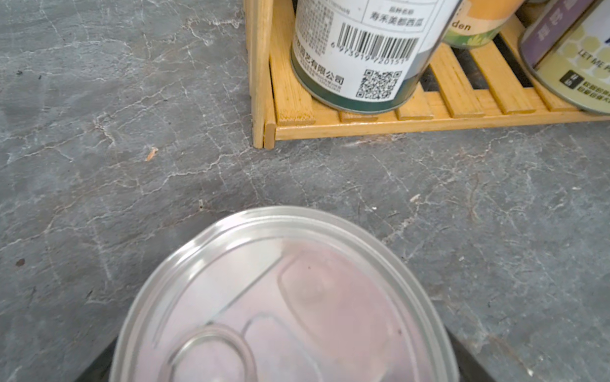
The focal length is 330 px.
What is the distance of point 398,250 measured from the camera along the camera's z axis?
0.169 metres

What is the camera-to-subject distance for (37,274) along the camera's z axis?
0.450 ft

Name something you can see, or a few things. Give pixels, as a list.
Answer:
- short can [278, 343]

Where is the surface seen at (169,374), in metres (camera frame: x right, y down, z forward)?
(-0.029, 0.035, 0.071)

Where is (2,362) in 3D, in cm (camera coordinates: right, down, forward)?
(-11.5, 6.0, 12.3)

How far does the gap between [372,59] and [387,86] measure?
0.064 feet

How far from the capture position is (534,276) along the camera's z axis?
17.6 centimetres

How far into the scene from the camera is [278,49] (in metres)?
0.184

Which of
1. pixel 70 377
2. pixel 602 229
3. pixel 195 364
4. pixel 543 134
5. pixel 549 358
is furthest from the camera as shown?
pixel 543 134

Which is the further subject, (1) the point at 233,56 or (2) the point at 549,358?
(1) the point at 233,56

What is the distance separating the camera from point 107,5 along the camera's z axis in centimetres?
20.7

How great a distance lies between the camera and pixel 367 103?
16.5 centimetres

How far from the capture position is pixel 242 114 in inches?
7.38

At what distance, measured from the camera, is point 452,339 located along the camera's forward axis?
0.484ft

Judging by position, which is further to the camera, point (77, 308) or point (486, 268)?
point (486, 268)

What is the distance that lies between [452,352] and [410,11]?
10.3 cm

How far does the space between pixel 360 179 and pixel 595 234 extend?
12.7 cm

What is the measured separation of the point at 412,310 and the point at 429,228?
0.100 meters
